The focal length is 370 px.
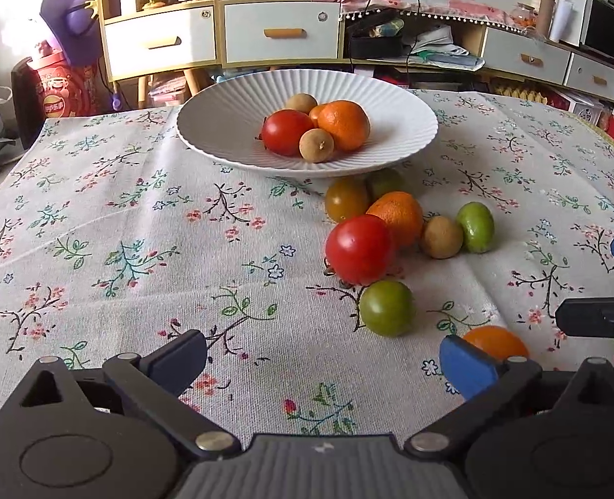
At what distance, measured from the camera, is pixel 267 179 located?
0.871 feet

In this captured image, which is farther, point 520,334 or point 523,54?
point 523,54

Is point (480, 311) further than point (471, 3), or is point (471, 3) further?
point (471, 3)

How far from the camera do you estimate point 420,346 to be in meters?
0.17

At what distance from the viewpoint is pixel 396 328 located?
163 millimetres

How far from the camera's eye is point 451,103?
1.345 ft

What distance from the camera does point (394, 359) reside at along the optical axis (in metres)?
0.16

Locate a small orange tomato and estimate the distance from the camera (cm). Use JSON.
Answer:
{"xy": [496, 341], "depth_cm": 14.2}

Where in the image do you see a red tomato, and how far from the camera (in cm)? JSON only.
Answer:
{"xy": [360, 250], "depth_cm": 17.7}

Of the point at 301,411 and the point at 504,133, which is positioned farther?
the point at 504,133

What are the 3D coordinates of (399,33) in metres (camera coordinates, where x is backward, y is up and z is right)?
(-1.025, 0.715, 0.299)

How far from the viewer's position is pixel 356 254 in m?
0.18

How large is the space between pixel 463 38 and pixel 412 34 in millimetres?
230

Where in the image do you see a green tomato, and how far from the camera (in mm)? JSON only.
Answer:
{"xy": [387, 308], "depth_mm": 162}

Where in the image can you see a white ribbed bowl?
[217, 140]

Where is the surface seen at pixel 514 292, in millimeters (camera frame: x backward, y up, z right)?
(-188, -25, 122)

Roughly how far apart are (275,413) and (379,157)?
0.582ft

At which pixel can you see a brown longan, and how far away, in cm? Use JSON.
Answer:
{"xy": [441, 238], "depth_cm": 20.0}

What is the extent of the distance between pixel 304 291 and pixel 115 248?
12.6cm

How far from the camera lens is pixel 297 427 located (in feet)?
0.45

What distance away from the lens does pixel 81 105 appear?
1.06m

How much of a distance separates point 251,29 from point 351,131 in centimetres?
94.2
